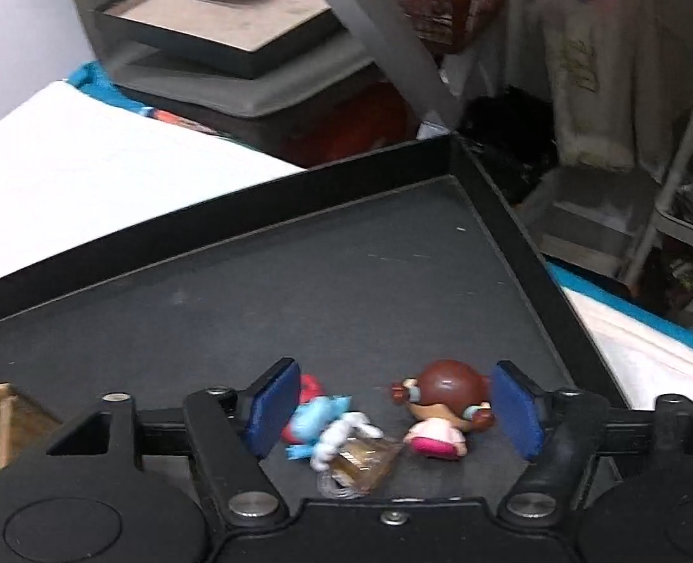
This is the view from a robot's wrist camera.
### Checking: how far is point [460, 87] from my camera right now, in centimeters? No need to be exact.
57 cm

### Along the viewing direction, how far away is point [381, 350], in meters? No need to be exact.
0.23 m

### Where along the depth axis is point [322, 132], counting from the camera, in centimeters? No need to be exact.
54 cm

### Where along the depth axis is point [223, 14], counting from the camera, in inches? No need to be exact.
22 in

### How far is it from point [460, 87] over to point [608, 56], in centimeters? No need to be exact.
21 cm

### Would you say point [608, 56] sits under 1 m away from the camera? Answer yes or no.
yes

